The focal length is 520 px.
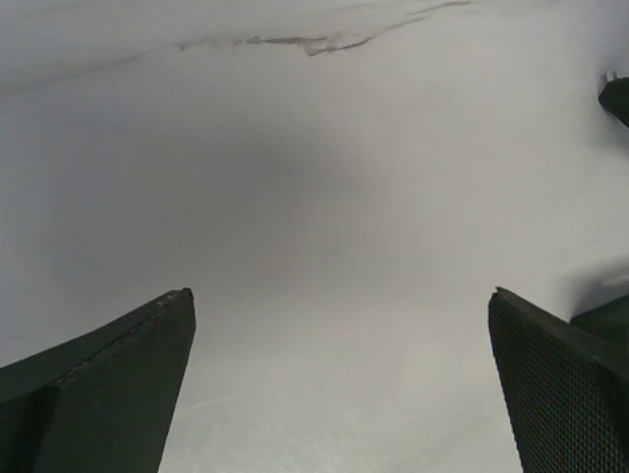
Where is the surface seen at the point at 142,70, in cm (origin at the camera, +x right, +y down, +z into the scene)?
(-5.8, -5.6, 17.8)

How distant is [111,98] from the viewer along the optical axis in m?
0.174

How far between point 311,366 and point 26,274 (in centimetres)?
10.2

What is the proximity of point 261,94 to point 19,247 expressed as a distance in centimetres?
9.5

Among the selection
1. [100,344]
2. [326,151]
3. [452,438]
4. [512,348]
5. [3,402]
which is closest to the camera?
[3,402]

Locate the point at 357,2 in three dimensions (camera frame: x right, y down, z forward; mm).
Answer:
(18, -96, 213)

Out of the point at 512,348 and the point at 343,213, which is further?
the point at 343,213

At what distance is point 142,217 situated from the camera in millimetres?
177

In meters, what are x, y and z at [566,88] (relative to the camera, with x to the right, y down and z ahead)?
(0.133, -0.078, 0.266)

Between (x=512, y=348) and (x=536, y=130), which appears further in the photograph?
(x=536, y=130)

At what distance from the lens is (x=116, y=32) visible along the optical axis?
0.175 metres

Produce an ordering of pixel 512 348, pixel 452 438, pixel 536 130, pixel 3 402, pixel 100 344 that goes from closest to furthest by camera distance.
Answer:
pixel 3 402
pixel 100 344
pixel 512 348
pixel 452 438
pixel 536 130

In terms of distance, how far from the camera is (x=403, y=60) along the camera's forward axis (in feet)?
0.730

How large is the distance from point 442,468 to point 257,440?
0.292 feet

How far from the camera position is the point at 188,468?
0.180 meters

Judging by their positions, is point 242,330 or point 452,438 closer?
point 242,330

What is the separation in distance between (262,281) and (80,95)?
0.283 ft

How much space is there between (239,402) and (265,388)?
10mm

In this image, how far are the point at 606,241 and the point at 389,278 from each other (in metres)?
0.143

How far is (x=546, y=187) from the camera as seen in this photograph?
0.258 metres

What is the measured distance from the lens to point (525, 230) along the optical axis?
0.823 ft

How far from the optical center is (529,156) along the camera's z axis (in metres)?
0.253

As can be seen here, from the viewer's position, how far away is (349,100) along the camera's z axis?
0.211 metres
